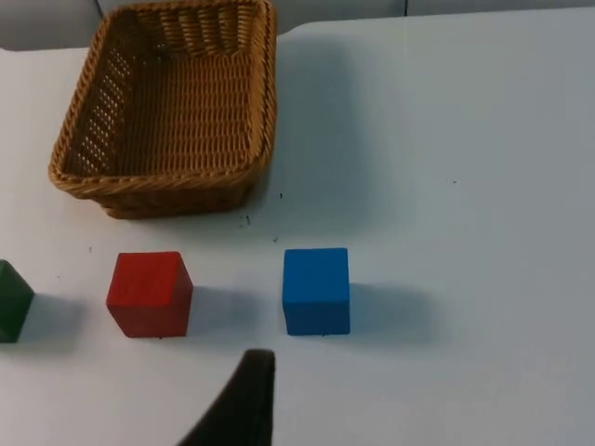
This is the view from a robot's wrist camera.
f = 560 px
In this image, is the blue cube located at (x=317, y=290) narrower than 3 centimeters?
No.

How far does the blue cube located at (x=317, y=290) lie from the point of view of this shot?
I'd estimate 416 millimeters.

